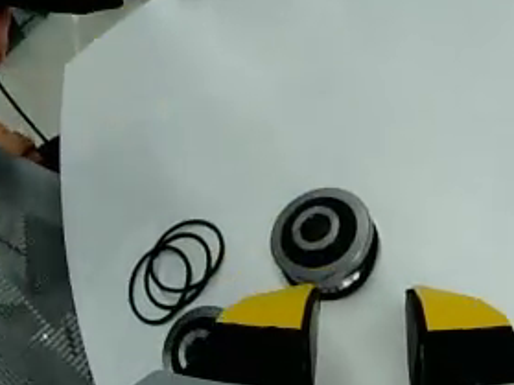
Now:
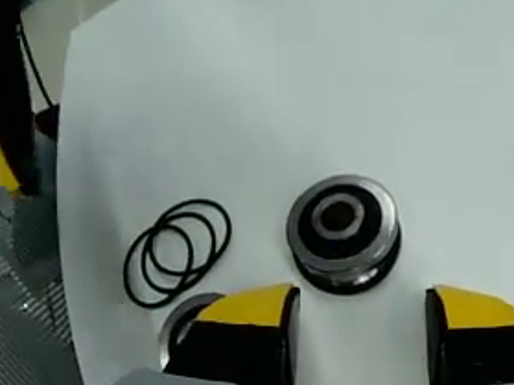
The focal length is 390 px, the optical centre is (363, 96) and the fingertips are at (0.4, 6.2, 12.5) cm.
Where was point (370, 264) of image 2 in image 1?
[350, 270]
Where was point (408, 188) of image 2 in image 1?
[385, 195]
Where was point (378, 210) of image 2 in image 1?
[353, 220]
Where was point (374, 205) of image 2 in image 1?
[350, 215]
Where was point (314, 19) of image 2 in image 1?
[293, 35]
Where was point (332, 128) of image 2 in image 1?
[314, 139]
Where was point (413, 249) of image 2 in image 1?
[393, 252]
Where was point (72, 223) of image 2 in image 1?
[80, 252]
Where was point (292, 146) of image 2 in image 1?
[276, 161]
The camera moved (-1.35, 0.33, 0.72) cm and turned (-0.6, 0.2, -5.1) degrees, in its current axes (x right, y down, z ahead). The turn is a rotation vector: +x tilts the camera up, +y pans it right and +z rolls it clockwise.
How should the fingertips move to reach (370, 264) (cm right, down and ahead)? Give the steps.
Same point in image 1: (350, 270)
Lens distortion: too large to triangulate
Depth by eye ~ 12.5 cm
Right of the camera ~ 0.2 cm
Down from the camera ~ 5.8 cm
From the fingertips = (right, down, depth) - fingertips = (0.2, 5.8, 12.5) - (0.4, 6.2, 12.5) = (-0.2, -0.4, 0.0) cm
If I closed now, would that point be between the fingertips? yes
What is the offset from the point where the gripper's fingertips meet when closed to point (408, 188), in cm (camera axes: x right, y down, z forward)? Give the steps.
Same point in image 1: (385, 195)
Lens distortion: small
Corrected for the turn = (385, 195) rotated by (0.6, -0.2, 5.1) degrees = (375, 192)
Shift in x = 375 - 408 = -33 px
Pixels from centre = 375 - 363 = 12 px
Depth = (focal length * move right - pixels from centre * move ahead) / shift = (390 * (-1.35) - 12 * 0.72) / (-33) = (-526.5 - 8.64) / (-33) = -535.14 / (-33) = 16.2 cm
Right of the camera = (x - centre x) * depth / focal length = (408 - 363) * 16.2 / 390 = 1.9 cm
Down from the camera = (y - centre y) * depth / focal length = (188 - 96) * 16.2 / 390 = 3.8 cm
From the fingertips = (right, down, depth) - fingertips = (1.9, 3.8, 16.2) - (0.4, 6.2, 12.5) = (1.5, -2.4, 3.7) cm
If I closed now, would that point be between the fingertips? no
